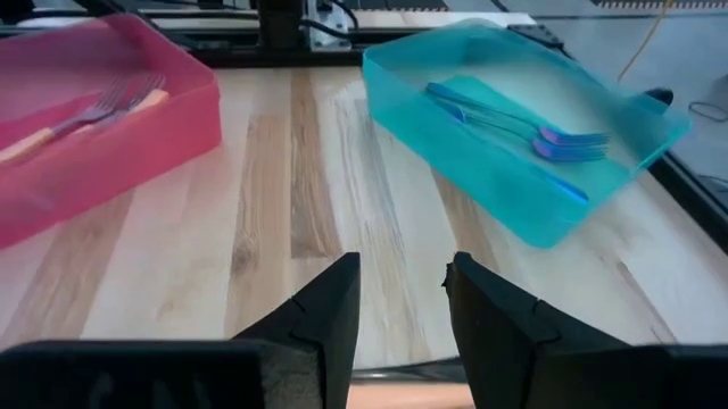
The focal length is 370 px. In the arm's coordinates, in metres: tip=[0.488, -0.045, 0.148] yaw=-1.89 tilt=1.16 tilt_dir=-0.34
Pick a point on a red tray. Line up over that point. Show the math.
Red tray: at (172, 126)
Spot straight below the gripper: below the picture
Offset right in the picture ~ -0.173 m
Offset up in the picture ~ 0.204 m
Picture right, in the arm's axes = (cos(yaw), sin(yaw)) = (cos(-1.89), sin(-1.89)) = (-0.314, -0.949)
Picture up, in the arm's axes = (-sin(yaw), cos(yaw)) = (0.949, -0.314)
Move = offset right * picture right + offset up * picture up = -0.173 * (-0.314, -0.949) + 0.204 * (0.949, -0.314) = (0.248, 0.100) m
Target = tip + move = (0.488, -0.045) + (0.248, 0.100) = (0.736, 0.055) m
Distance to move = sqrt(0.248**2 + 0.100**2) = 0.267 m
Already lined up (within 0.02 m)? 0.267 >= 0.02, so no
